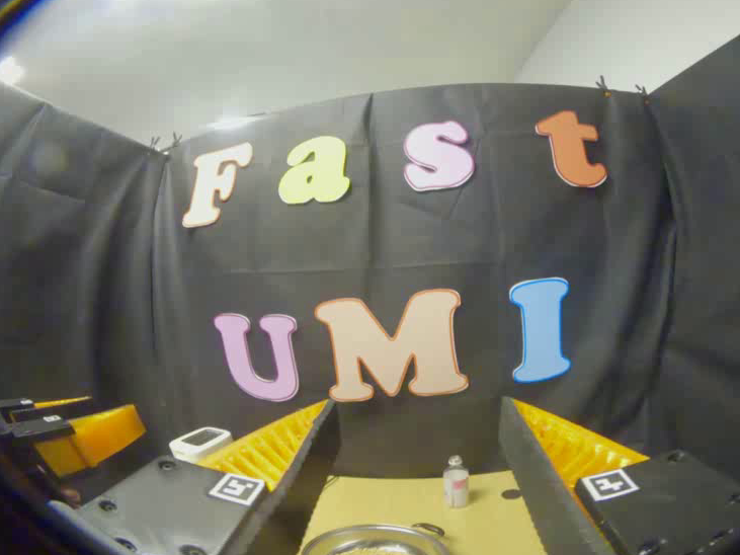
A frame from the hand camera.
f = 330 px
If you stretched a string from the spot at column 188, row 228 straight to the spot at column 382, row 292, how long would it be?
Approximately 717 mm.
Is the spot at column 382, row 292 less than 600 mm away from where the picture was taken? Answer yes or no.
No.
What's the distance from my viewpoint to the spot at column 378, row 167?
Approximately 891 mm.
What is the depth value of the spot at column 471, row 369?
Approximately 755 mm.
Guess how far the spot at column 523, row 102 is from the lens.
Approximately 848 mm.
